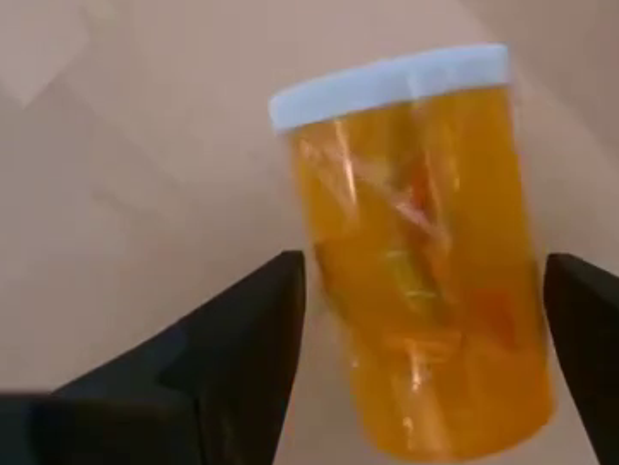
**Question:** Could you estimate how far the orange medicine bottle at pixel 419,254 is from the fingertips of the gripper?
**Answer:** 0.021 meters

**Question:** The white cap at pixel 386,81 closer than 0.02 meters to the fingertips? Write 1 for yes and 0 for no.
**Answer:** 0

